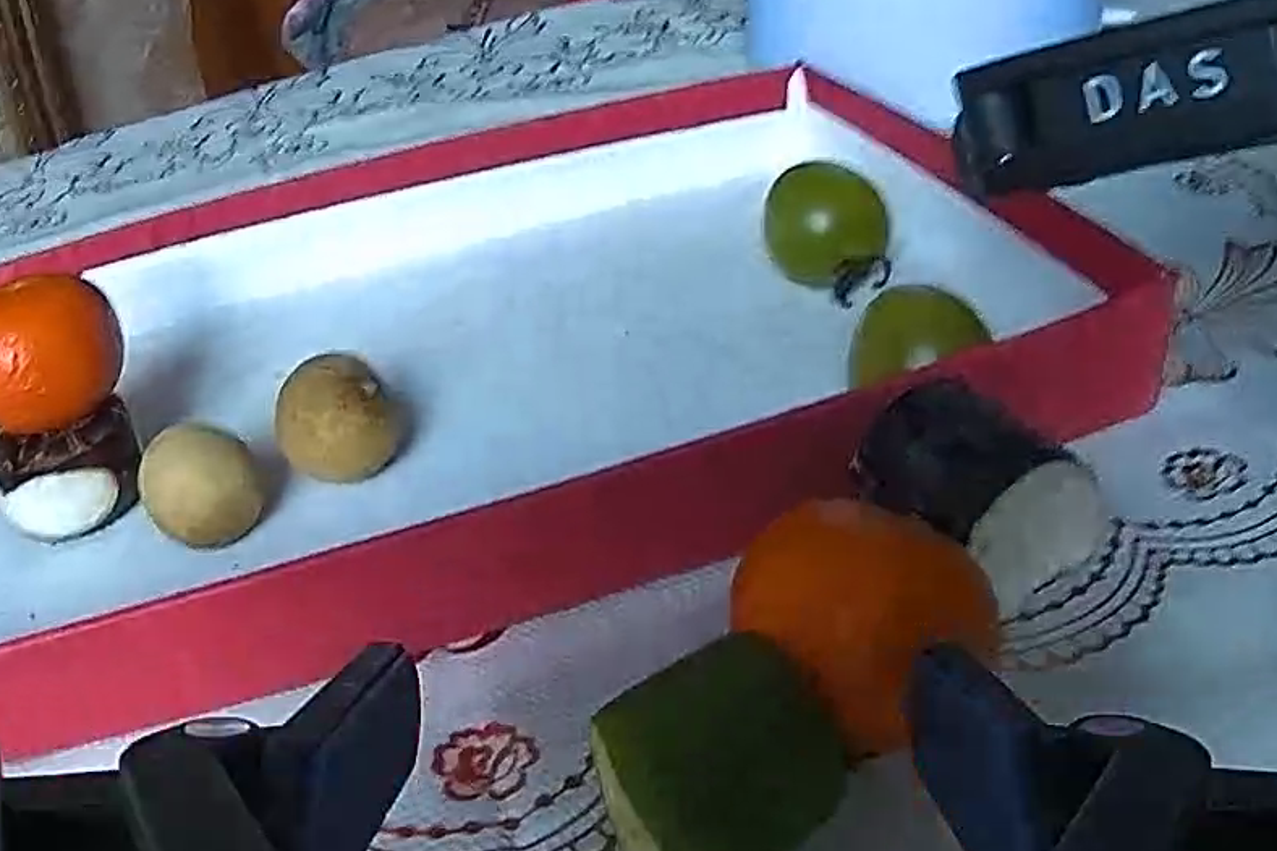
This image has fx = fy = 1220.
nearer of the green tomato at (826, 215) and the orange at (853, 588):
orange
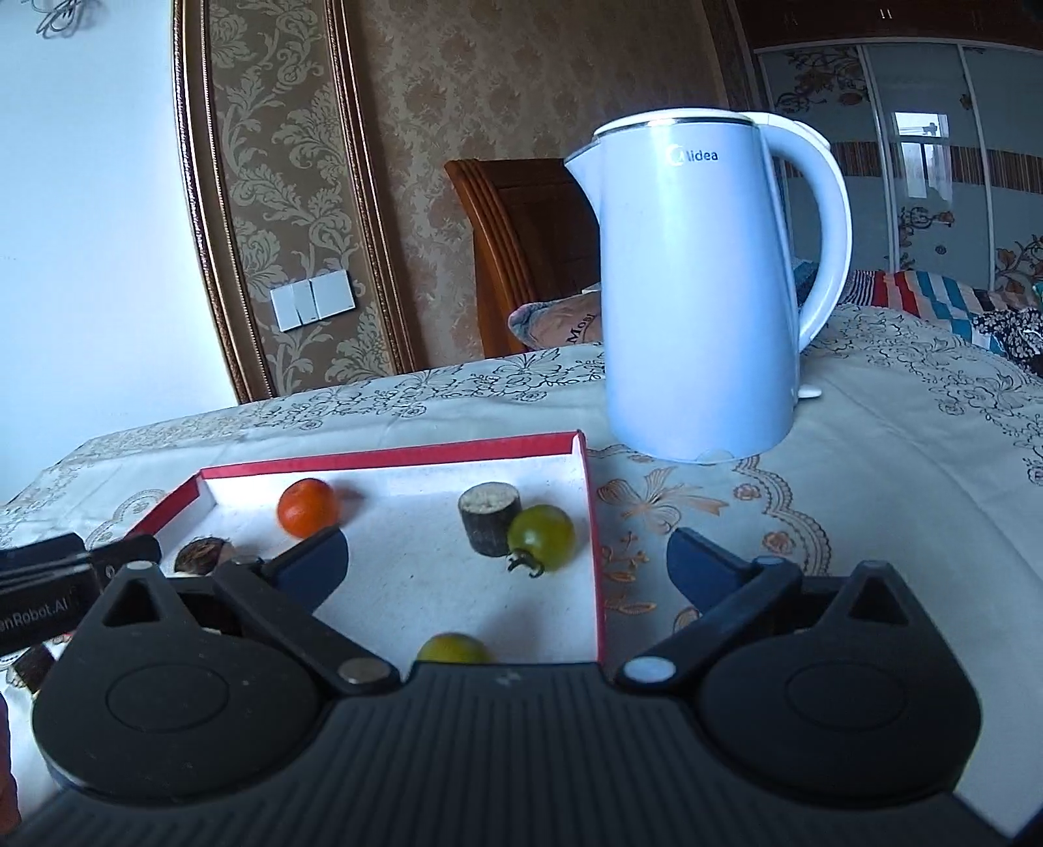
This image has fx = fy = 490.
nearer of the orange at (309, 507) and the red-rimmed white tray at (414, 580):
red-rimmed white tray
